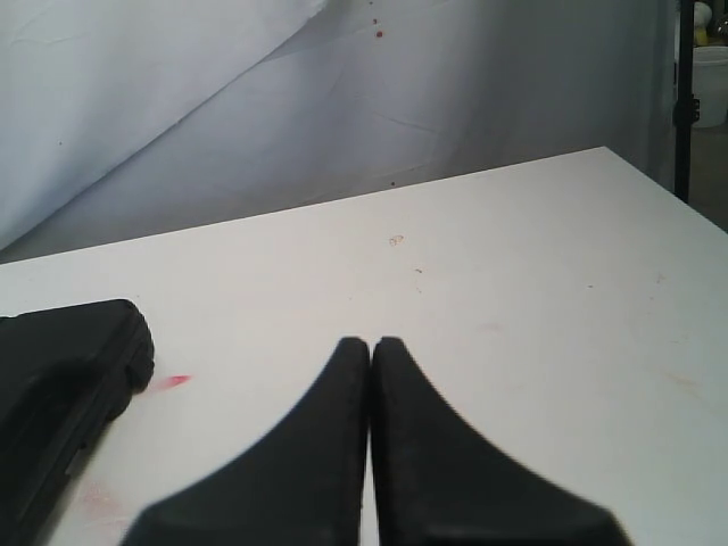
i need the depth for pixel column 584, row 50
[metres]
0.883 m
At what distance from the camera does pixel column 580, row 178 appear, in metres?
0.636 m
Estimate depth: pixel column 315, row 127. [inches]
36.1 in
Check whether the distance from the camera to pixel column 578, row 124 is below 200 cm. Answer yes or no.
Yes
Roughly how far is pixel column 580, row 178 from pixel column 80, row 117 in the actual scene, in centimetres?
73.7 cm
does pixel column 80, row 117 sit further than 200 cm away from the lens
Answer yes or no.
No
